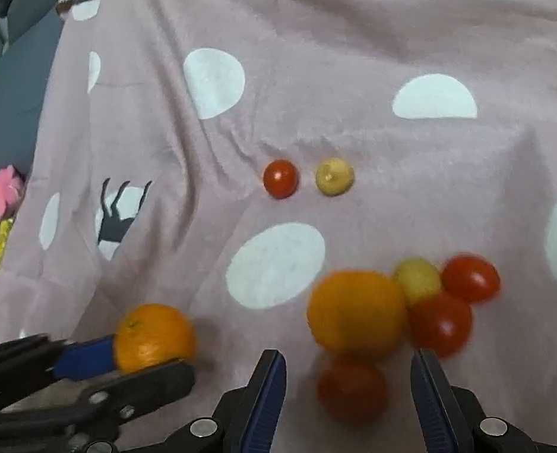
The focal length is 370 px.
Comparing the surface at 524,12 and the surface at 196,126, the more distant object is the surface at 196,126.
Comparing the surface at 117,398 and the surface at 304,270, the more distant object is the surface at 304,270.
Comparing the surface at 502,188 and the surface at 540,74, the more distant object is the surface at 540,74.
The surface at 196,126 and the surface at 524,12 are 294 millimeters apart.
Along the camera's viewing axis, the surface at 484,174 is 203 millimeters out.
